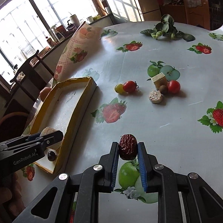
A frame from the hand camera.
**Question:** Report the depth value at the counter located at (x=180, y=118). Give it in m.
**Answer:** 0.194 m

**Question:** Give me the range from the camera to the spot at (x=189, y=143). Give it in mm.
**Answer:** 158 mm

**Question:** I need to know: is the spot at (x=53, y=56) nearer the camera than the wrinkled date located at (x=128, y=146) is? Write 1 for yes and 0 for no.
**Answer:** 0

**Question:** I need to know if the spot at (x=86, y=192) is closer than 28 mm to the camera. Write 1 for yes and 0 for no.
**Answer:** 0

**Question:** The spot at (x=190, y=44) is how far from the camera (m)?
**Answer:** 0.284 m

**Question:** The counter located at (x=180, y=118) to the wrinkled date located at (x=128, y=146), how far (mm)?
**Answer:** 144 mm

